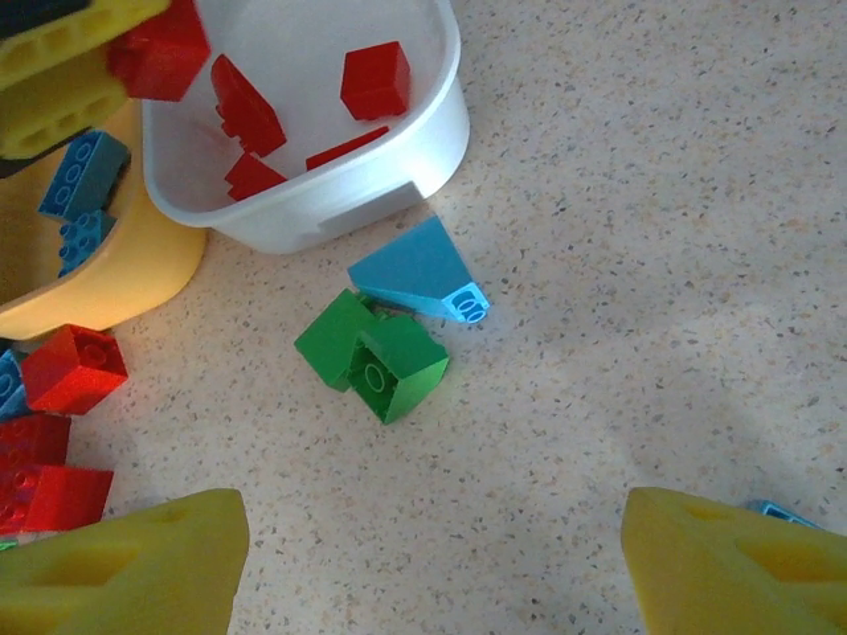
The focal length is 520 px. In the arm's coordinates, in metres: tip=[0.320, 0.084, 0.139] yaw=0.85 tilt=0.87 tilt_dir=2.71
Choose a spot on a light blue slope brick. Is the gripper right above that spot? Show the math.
Light blue slope brick: at (421, 281)
Spot straight below the gripper: (538, 517)
Offset right in the image ≈ -0.036 m
Offset up in the image ≈ 0.094 m
Image right, in the arm's axes = (cos(yaw), sin(yaw)) = (cos(0.85), sin(0.85)) = (0.660, 0.751)
Image up, in the arm's axes = (-sin(yaw), cos(yaw)) = (-0.751, 0.660)
Move = offset right × image right + offset up × image up = -0.036 × (0.660, 0.751) + 0.094 × (-0.751, 0.660) = (-0.094, 0.035) m
Target = tip + move = (0.320, 0.084) + (-0.094, 0.035) = (0.226, 0.119) m
Distance to move = √((-0.094)² + 0.035²) = 0.100 m
Lined up (within 0.02 m)? 0.100 ≥ 0.02, so no
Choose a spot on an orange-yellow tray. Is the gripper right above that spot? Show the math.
Orange-yellow tray: at (121, 283)
Spot straight below the gripper: (538, 517)
Offset right in the image ≈ -0.200 m
Offset up in the image ≈ 0.116 m
Image right, in the arm's axes = (cos(yaw), sin(yaw)) = (cos(0.85), sin(0.85)) = (0.660, 0.751)
Image up, in the arm's axes = (-sin(yaw), cos(yaw)) = (-0.751, 0.660)
Move = offset right × image right + offset up × image up = -0.200 × (0.660, 0.751) + 0.116 × (-0.751, 0.660) = (-0.219, -0.074) m
Target = tip + move = (0.320, 0.084) + (-0.219, -0.074) = (0.101, 0.010) m
Distance to move = √((-0.219)² + (-0.074)²) = 0.231 m
Lined up (within 0.02 m)? 0.231 ≥ 0.02, so no
